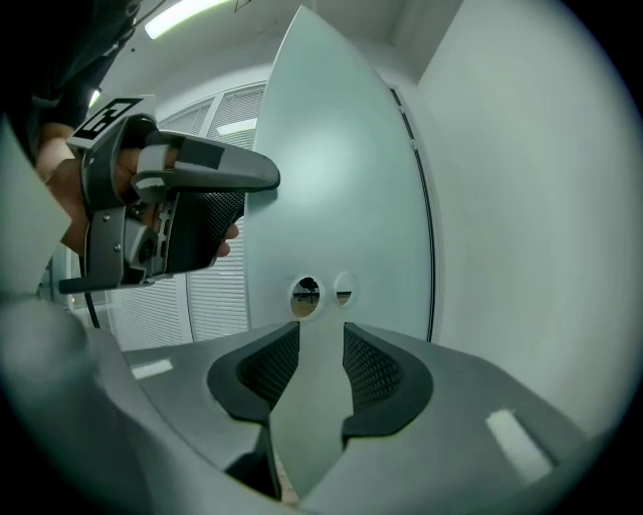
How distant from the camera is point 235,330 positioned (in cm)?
61.9

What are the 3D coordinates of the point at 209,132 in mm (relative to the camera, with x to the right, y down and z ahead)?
(-700, -753, 672)

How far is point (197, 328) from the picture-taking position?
23.86 inches

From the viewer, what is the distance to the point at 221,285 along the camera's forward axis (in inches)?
24.91

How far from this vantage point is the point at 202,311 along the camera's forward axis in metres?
0.616

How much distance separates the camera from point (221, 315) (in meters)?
0.623

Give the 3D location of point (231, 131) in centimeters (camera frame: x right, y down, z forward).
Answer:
(-52.8, -71.5, 67.7)

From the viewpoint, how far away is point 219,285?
632 mm

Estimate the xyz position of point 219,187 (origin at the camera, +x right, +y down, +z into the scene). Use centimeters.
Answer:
(-7.5, -4.8, 9.5)

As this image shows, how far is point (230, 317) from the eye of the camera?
0.624m

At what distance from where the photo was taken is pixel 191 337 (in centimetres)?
59.5

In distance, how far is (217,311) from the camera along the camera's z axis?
24.51 inches
